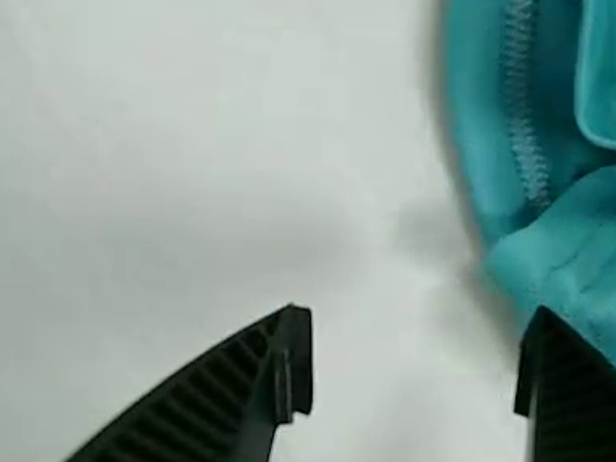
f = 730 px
the camera and the spot at pixel (513, 287) more than 0.075 meters apart? (yes/no) Yes.
Along the viewing direction, how far away is the spot at pixel (394, 15)? A rough figure will do. Roughly 0.17 meters from the viewpoint.
depth of the spot at pixel (23, 263)
A rough figure will do. About 0.20 meters.
